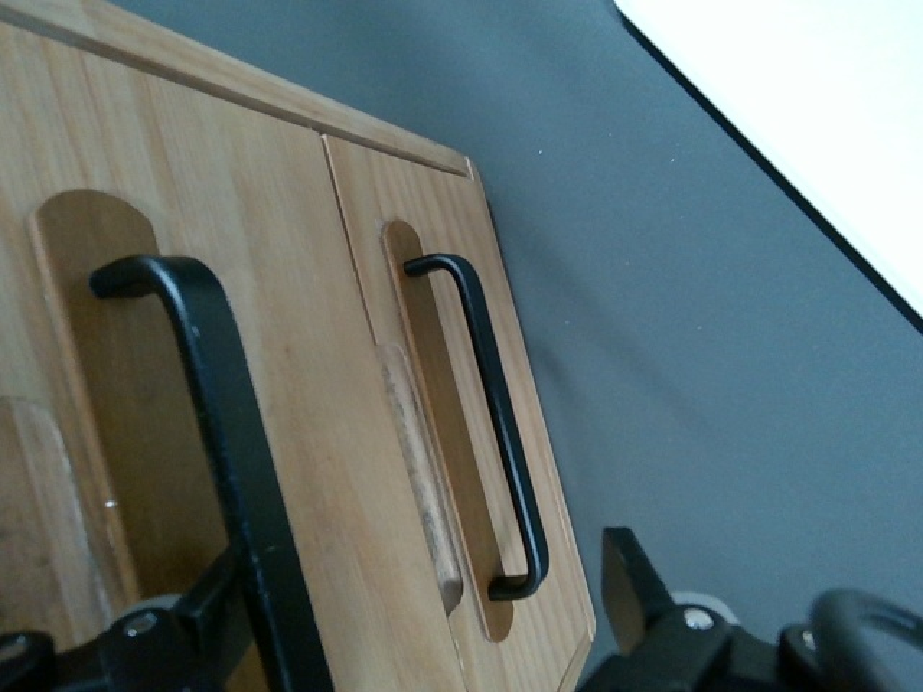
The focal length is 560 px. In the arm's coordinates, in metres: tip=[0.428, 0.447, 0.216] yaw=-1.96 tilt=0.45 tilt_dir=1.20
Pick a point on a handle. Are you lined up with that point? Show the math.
Handle: at (505, 587)
Spot straight below the gripper: (610, 381)
Gap right in the picture ~ -0.020 m
Gap up in the picture ~ -0.075 m
Picture right, in the arm's axes = (cos(yaw), sin(yaw)) = (cos(-1.96), sin(-1.96)) = (-0.379, -0.925)
Picture up, in the arm's axes = (-sin(yaw), cos(yaw)) = (0.925, -0.379)
Move = gap right * picture right + gap up * picture up = -0.020 * (-0.379, -0.925) + (-0.075) * (0.925, -0.379) = (-0.062, 0.047) m
Goal = tip + move = (0.428, 0.447) + (-0.062, 0.047) = (0.366, 0.494) m
Distance to move = sqrt((-0.062)**2 + 0.047**2) = 0.078 m
Lined up (within 0.02 m)? 0.078 >= 0.02, so no
